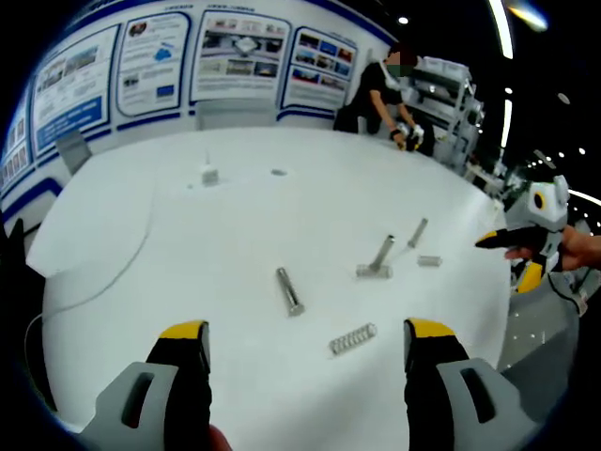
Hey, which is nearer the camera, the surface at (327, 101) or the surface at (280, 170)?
surface at (280, 170)
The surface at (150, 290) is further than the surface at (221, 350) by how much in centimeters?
2.4
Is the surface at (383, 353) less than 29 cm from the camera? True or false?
true
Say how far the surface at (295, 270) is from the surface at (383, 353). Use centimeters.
14.6
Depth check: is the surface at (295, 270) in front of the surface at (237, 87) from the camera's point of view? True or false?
true
